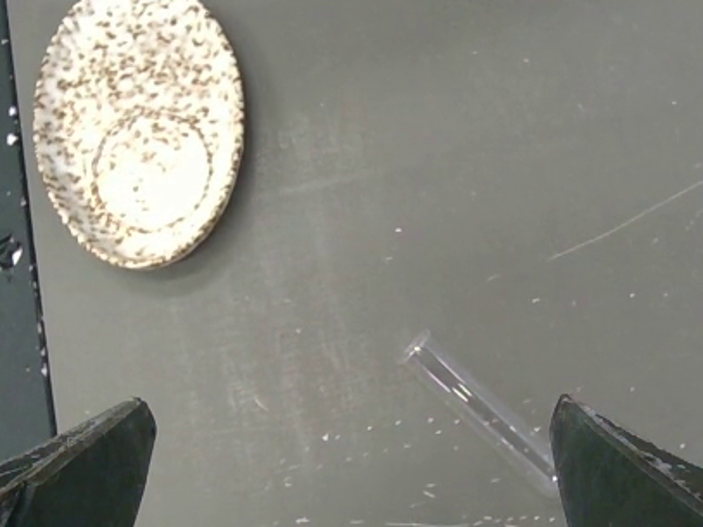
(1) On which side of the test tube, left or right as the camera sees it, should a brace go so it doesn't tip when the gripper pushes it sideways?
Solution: right
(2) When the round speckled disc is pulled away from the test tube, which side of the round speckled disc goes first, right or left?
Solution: left
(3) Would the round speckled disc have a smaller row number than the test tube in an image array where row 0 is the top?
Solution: yes
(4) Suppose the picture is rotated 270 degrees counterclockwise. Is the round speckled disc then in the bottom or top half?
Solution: top
